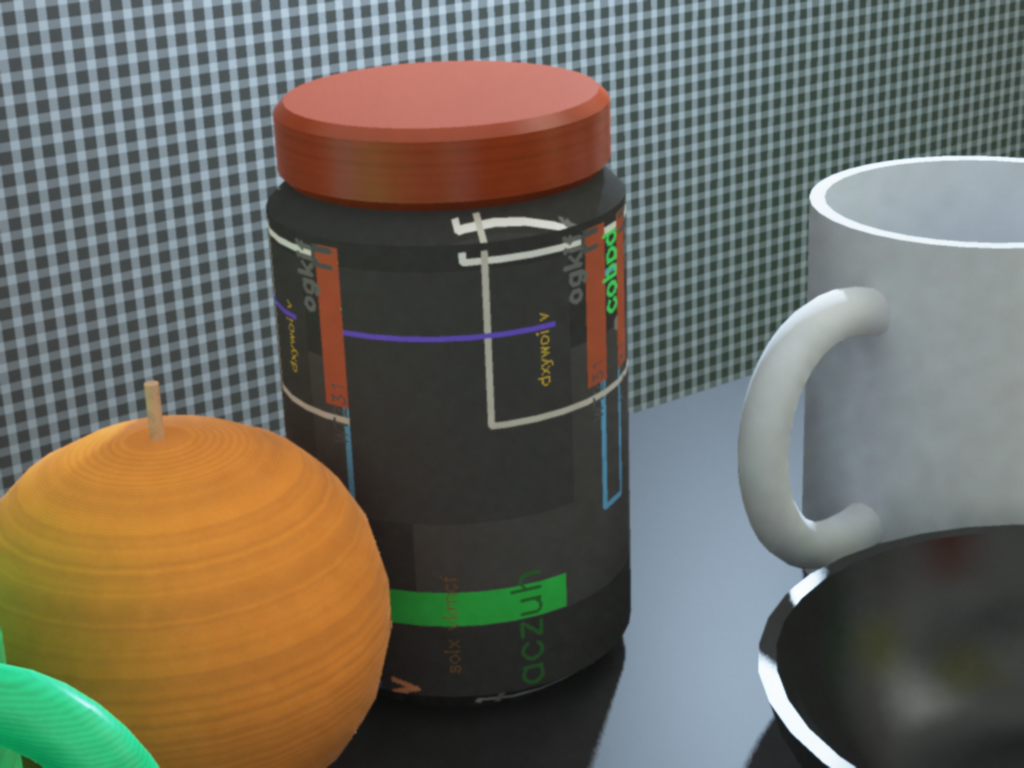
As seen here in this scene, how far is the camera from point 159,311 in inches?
29.35

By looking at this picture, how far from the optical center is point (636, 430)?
1.606ft

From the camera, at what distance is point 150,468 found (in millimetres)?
303

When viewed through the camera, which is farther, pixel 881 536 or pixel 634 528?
pixel 634 528

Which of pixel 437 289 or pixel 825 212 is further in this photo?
pixel 825 212

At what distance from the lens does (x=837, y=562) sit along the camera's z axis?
1.126 ft

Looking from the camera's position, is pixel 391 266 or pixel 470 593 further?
pixel 470 593

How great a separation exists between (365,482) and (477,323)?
0.129 ft

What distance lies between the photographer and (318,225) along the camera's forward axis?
1.078 ft

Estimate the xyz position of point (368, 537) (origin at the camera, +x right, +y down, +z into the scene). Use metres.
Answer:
(-0.025, 0.027, 0.320)

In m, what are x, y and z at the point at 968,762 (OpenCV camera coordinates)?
(0.083, 0.069, 0.329)

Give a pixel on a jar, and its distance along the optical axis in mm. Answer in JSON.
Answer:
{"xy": [464, 358], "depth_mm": 327}

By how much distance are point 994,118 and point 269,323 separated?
0.472 metres

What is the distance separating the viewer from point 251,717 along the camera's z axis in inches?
11.58

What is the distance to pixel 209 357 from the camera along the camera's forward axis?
766mm

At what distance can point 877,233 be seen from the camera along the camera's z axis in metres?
0.360

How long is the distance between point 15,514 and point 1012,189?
0.233 metres

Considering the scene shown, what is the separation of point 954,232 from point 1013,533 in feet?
0.300
